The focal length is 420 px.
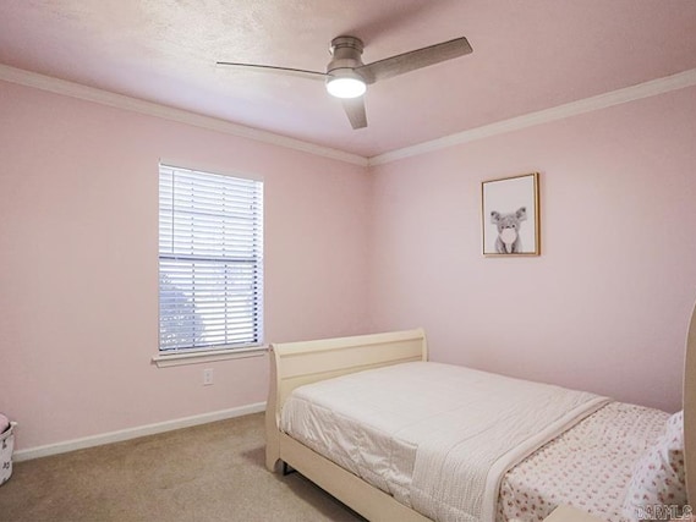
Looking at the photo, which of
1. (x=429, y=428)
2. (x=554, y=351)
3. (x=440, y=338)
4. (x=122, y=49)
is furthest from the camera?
(x=440, y=338)

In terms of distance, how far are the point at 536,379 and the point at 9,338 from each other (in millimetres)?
3726

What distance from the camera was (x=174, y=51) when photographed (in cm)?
237

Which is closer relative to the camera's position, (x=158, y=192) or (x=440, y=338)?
(x=158, y=192)

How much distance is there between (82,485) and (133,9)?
2562mm

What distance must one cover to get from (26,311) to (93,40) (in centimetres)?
173

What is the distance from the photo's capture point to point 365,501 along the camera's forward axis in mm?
1958

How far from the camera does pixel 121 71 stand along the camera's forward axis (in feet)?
8.59

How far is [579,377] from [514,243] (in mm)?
1099

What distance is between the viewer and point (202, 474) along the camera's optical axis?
2.51m

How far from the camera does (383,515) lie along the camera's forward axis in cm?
186

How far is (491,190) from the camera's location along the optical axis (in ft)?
11.9

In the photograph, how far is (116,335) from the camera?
2.99 metres

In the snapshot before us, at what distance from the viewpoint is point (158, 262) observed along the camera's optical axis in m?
3.19

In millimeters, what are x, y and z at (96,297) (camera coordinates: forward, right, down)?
(2906, -1790, 260)

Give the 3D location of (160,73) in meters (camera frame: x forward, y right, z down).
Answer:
(2.65, -1.21, -1.20)

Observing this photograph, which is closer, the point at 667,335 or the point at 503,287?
the point at 667,335

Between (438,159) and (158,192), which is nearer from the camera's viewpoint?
(158,192)

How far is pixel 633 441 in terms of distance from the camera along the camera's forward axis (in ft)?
5.94

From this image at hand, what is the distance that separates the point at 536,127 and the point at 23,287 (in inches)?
152

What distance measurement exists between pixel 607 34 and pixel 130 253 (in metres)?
3.29

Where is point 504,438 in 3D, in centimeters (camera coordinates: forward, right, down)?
(181, 66, 75)

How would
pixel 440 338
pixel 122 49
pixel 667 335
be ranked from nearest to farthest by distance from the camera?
pixel 122 49, pixel 667 335, pixel 440 338
